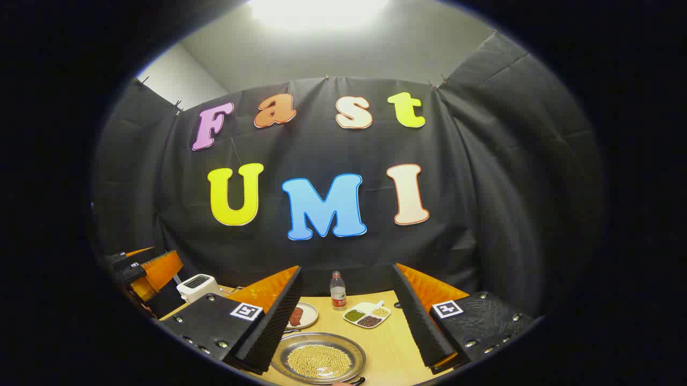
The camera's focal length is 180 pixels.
Is the distance from the camera to the spot at (305, 188) smaller than the distance from the camera to the small bottle seen at (337, 291)? Answer in JSON.
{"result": false}

Judging from the image, how far is the small bottle seen at (337, 291) from the spot at (446, 196) in mm? A rough figure will do. Answer in JSON.
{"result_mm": 688}

What is the true 3D distance from the spot at (274, 231) to the spot at (242, 205) in mm? A rough figure will do. Answer in JSON.
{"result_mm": 210}

Give the depth of the spot at (446, 196) relative to the camera. Measure in mm. A rough figure will do. Answer in JSON.
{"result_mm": 730}

At what distance from the camera does the spot at (306, 234) appear in mm? A rough figure will do. Answer in JSON.
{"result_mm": 711}

i need the depth for the spot at (486, 243)
Measure in mm. A rough figure will do. Answer in JSON.
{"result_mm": 563}

Along the viewing direction, how far away is the spot at (274, 231) in mm? A rough figure will do. Answer in JSON.
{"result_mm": 708}

In this picture, how far from the camera is the spot at (242, 205) in mm? A rough figure will do. Answer in JSON.
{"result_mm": 705}

